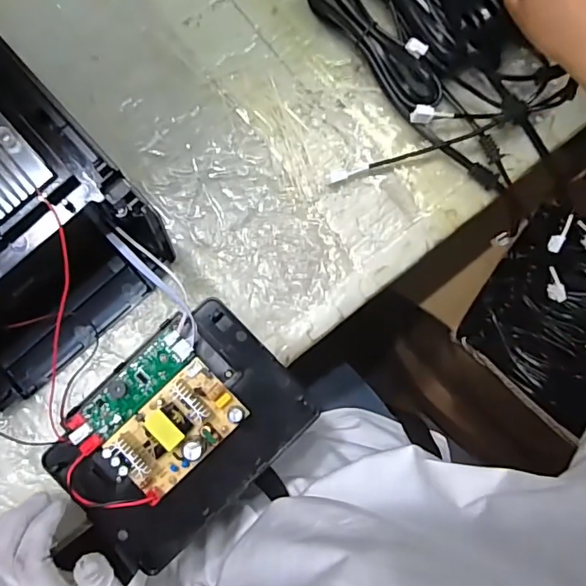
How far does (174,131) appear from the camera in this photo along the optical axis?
434 millimetres

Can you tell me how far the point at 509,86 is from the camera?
47.0cm

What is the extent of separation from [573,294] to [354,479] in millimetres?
587

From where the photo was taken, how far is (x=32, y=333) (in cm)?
39.3

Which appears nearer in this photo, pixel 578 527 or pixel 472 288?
pixel 578 527

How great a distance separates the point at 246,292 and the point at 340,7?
24.4 cm

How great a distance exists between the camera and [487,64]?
45.4 cm

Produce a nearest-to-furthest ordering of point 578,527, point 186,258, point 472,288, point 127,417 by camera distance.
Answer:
point 578,527 → point 127,417 → point 186,258 → point 472,288

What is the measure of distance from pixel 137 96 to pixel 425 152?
0.24m

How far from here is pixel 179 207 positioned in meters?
0.43

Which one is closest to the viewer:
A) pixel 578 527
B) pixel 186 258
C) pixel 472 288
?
pixel 578 527

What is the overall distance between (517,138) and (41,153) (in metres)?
0.37

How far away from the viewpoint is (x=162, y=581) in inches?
20.08

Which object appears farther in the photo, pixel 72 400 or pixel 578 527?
pixel 72 400

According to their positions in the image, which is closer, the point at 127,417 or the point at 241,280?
the point at 127,417

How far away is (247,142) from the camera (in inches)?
17.36

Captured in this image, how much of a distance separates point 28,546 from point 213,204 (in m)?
0.29

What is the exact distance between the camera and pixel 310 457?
0.53 meters

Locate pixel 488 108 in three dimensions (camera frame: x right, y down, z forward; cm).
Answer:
(15.5, -14.6, 45.3)

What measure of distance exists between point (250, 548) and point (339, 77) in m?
0.40

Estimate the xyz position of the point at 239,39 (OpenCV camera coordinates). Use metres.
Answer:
(-0.047, -0.210, 0.451)

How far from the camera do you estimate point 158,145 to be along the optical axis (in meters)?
0.43

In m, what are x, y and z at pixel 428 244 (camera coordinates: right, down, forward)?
(0.109, -0.038, 0.445)
